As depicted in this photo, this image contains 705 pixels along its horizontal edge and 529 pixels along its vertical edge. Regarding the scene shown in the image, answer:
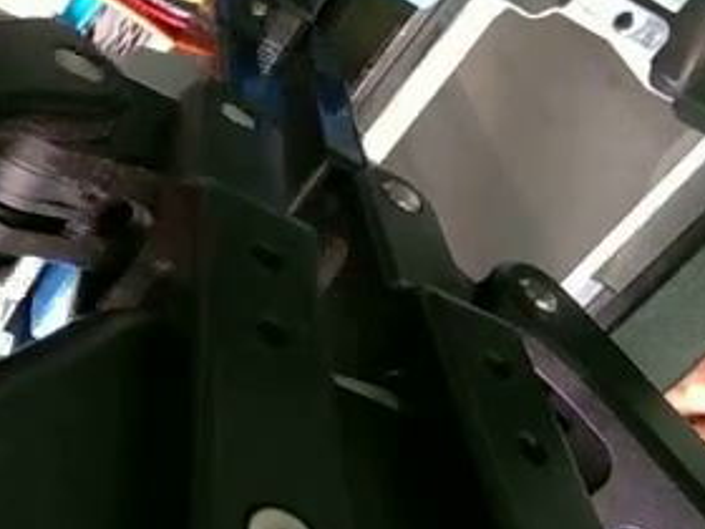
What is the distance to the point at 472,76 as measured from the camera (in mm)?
279

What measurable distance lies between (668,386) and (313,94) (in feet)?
0.282

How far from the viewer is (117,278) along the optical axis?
10.9 centimetres

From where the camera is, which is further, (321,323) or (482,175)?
(482,175)

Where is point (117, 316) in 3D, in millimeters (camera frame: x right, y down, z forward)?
(-21, 5, 89)

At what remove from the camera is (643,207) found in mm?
170

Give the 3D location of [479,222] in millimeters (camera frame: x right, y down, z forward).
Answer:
(30, -11, 248)

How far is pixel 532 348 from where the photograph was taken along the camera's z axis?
0.121m

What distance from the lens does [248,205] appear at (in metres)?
0.098

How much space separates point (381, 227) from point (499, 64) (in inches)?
6.10

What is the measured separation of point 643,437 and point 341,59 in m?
0.074

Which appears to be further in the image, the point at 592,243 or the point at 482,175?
the point at 482,175

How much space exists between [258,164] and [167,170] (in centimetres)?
1.1

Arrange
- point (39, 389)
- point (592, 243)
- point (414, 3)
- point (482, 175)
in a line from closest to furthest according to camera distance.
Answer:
1. point (39, 389)
2. point (414, 3)
3. point (592, 243)
4. point (482, 175)

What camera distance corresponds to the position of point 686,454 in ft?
0.373

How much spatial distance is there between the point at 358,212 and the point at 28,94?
1.84 inches

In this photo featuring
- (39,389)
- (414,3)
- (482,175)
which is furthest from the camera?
(482,175)

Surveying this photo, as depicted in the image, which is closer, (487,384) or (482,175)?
(487,384)

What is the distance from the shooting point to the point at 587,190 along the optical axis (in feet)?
0.700

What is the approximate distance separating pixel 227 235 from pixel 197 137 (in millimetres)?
22

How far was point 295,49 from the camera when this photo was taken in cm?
15.1

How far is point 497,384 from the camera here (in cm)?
9.8

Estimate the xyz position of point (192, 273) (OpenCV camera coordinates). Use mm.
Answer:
(-14, 1, 88)
